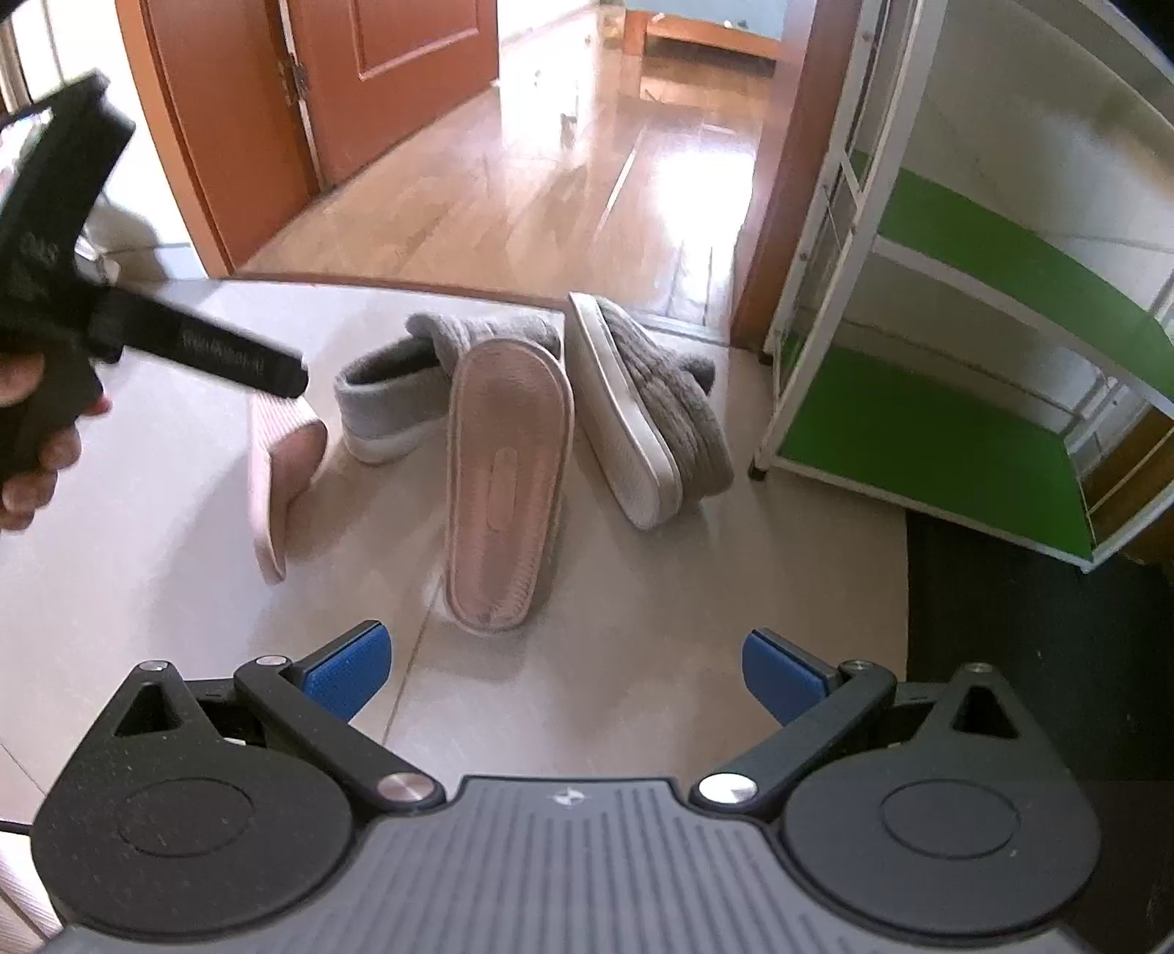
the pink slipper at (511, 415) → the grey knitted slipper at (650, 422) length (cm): 11.5
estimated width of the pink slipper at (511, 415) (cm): 9.7
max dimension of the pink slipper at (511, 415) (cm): 24.0
